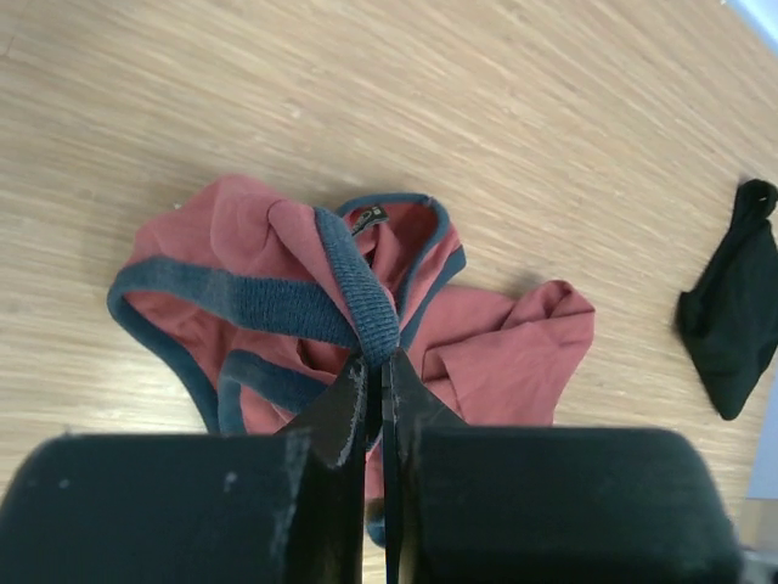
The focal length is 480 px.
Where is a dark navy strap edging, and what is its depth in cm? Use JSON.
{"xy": [373, 315], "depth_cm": 14.0}
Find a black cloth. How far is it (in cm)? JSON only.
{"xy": [727, 316], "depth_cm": 53.7}
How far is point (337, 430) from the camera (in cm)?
8.1
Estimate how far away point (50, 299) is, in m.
0.258
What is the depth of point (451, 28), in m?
0.364
